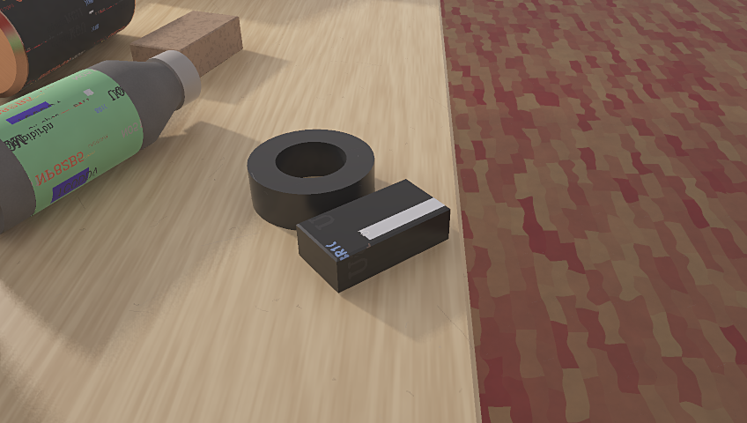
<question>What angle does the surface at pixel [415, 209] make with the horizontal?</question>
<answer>0 deg</answer>
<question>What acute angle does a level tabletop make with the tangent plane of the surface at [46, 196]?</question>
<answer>64 deg</answer>
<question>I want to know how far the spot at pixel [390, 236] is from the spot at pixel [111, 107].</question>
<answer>15 cm</answer>
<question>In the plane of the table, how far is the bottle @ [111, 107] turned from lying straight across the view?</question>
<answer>61 deg</answer>
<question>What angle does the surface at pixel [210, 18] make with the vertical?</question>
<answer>90 deg</answer>
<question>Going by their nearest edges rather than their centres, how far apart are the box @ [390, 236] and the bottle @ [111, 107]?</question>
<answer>11 cm</answer>
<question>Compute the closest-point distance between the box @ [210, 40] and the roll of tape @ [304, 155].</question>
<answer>12 cm</answer>
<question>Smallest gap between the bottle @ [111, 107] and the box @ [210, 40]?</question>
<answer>3 cm</answer>
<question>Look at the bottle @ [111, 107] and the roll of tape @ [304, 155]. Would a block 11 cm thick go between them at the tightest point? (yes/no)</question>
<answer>No</answer>
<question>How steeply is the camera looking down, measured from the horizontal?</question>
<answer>35 deg</answer>
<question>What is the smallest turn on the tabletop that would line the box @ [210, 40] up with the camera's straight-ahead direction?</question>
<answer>22 deg</answer>
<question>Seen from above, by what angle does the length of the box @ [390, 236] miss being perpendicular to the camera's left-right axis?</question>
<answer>54 deg</answer>
